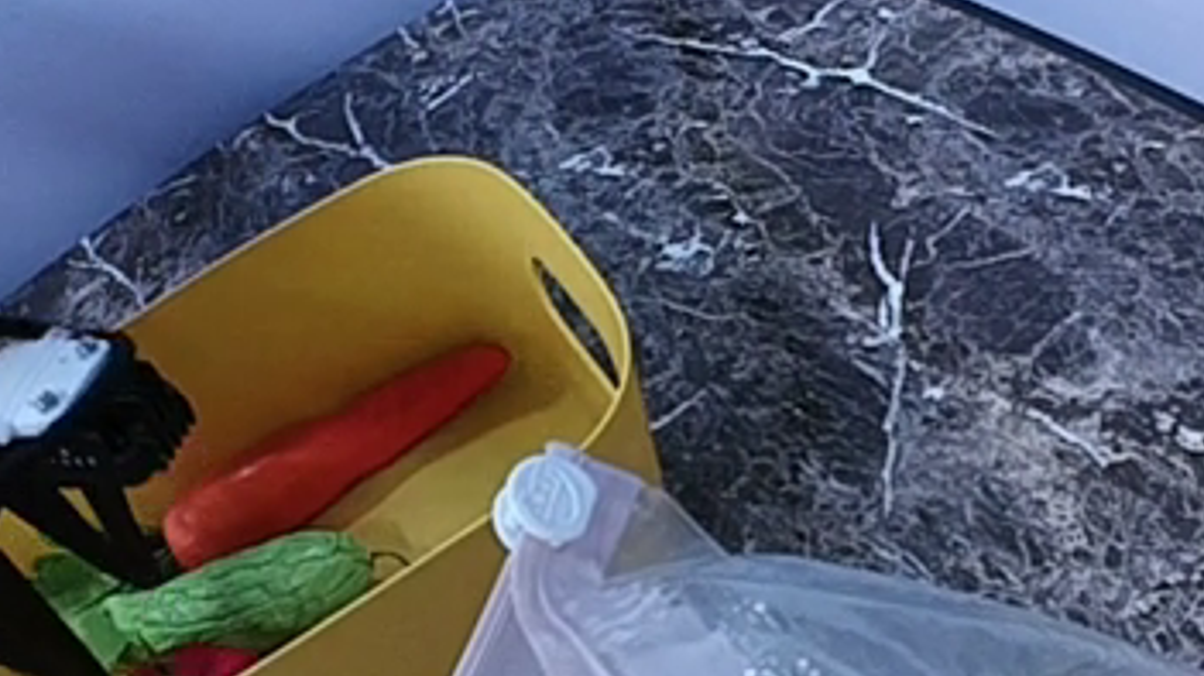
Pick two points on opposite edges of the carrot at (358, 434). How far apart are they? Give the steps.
Physical size ≈ 17.4 cm
Opposite edges: (176, 557), (493, 345)
Size in pixels = √((493 − 176)² + (557 − 345)²) = 381 px
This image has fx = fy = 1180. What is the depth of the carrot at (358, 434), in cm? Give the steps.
Distance = focal length × physical size ÷ size in pixels = 1180 × 17.4 ÷ 381 = 53.9 cm
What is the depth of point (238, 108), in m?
0.82
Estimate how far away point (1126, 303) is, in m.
0.49
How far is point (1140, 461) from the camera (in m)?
0.44
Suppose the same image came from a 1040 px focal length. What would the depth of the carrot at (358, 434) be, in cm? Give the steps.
Distance = focal length × physical size ÷ size in pixels = 1040 × 17.4 ÷ 381 = 47.5 cm
